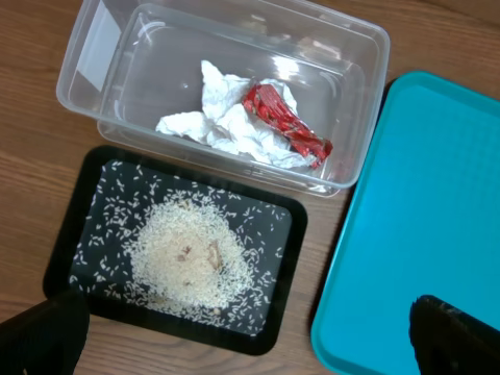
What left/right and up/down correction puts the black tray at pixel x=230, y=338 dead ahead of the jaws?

left: 25 millimeters / down: 277 millimeters

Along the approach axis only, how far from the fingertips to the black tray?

223 millimeters

